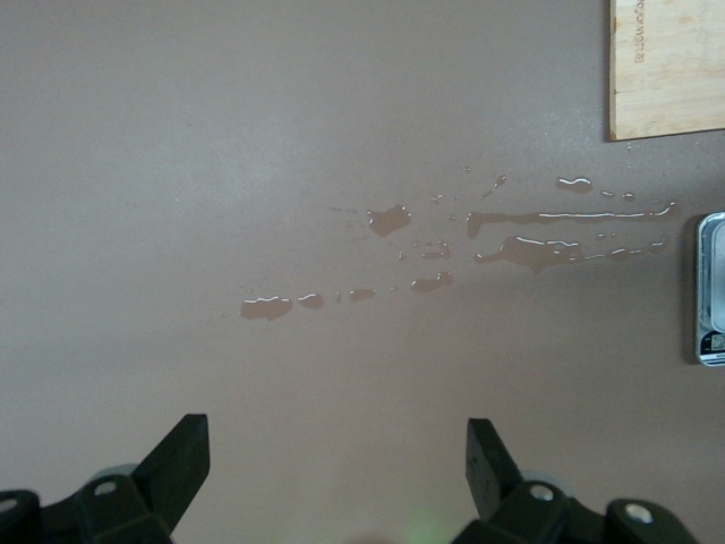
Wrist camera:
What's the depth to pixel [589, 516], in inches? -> 4.1 in.
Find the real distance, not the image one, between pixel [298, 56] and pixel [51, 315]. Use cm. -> 50.2 cm.
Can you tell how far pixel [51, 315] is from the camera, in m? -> 0.626 m.
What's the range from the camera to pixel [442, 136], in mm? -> 551 mm.
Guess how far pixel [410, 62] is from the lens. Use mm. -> 535 mm.
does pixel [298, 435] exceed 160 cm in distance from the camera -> No.
